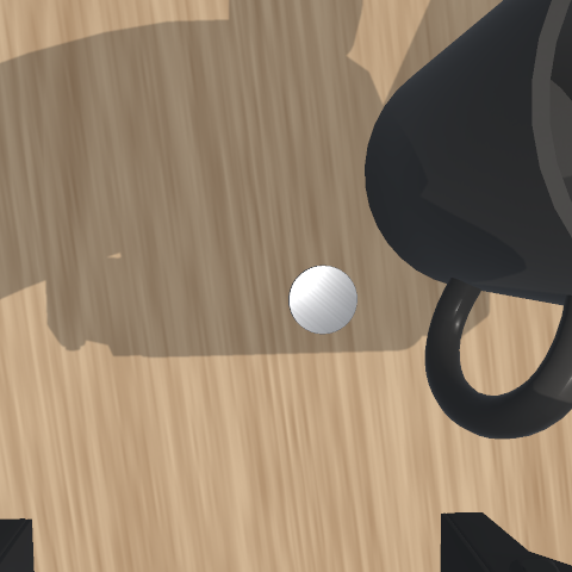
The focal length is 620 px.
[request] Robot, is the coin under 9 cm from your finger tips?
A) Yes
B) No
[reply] B) No
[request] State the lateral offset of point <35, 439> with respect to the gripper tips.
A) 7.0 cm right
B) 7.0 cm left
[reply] B) 7.0 cm left
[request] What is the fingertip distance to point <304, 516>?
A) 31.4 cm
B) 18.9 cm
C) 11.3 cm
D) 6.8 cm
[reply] C) 11.3 cm
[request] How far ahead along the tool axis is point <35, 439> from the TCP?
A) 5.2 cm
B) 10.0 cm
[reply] B) 10.0 cm
